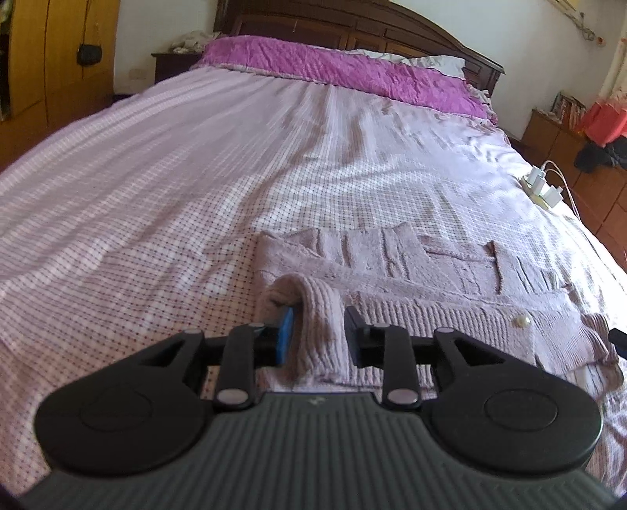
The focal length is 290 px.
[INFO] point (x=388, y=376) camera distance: 69 mm
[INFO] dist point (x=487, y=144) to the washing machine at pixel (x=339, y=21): not in view
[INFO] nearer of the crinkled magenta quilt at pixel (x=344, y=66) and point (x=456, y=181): point (x=456, y=181)
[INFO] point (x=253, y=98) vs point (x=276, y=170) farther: point (x=253, y=98)
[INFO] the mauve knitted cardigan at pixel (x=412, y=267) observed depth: 313 mm
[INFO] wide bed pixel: (x=195, y=176)
